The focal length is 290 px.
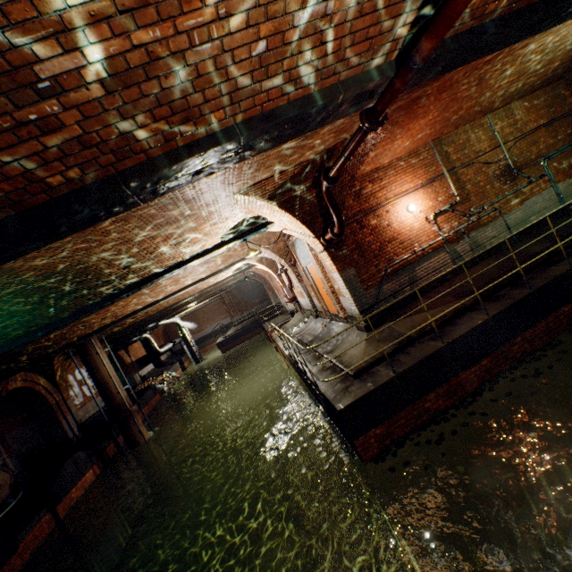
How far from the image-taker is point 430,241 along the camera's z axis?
865 centimetres

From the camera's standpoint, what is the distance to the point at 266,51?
2426 mm

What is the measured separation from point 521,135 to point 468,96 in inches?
142

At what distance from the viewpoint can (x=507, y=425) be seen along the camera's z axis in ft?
20.5

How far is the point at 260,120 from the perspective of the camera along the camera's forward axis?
2986mm

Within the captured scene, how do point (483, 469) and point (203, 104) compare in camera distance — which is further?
point (483, 469)

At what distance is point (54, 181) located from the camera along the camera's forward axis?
8.25 ft

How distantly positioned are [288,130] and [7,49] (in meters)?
2.36

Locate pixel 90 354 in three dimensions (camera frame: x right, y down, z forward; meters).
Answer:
(-9.30, 3.26, 13.62)

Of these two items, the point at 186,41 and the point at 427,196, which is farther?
the point at 427,196

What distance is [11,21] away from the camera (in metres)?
1.55

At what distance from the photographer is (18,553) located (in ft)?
28.1

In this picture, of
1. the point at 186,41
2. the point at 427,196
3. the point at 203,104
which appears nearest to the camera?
the point at 186,41

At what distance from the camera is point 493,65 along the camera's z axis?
6.02m

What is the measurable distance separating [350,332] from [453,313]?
9.50 feet

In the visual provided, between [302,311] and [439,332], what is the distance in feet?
34.1

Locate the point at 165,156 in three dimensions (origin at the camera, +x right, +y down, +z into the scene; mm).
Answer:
(-1187, -1275, 2824)

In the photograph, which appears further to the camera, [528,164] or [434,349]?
[528,164]

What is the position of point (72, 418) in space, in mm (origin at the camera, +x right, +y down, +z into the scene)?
(-11873, 7392, 15930)

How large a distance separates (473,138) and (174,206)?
372 inches

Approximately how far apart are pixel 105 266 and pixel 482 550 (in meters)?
9.91

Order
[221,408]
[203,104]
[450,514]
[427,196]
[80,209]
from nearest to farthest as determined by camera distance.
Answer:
[203,104], [80,209], [450,514], [427,196], [221,408]

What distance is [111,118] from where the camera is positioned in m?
2.28
